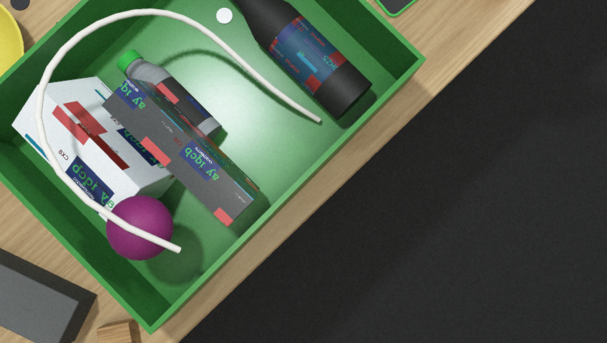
the box near <93, 143> vs point <454, 227> farther:
point <454, 227>
the ball near <143, 219> z-depth:
0.576 m
depth to the coin near <224, 16>:
0.737 m
camera-nearest of point <520, 30> and point <220, 190>:
point <220, 190>
point <96, 253> depth from viewpoint:
0.644 m
est. distance the box near <93, 143> to the coin near <224, 16>:
0.239 m
the ball near <143, 219> to point <520, 30> straight line:
1.109 m
real distance point <536, 291> to point <96, 253>:
1.040 m
